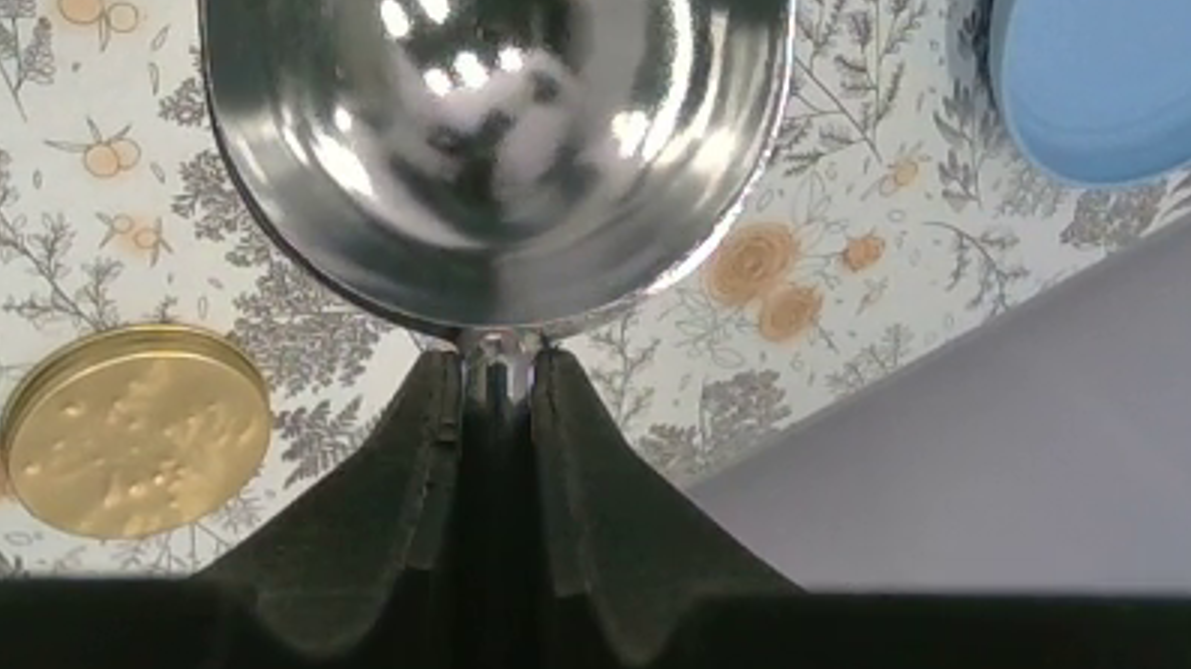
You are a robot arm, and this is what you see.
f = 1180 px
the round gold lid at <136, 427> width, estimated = 0.081 m.
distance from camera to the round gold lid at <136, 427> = 0.372 m.
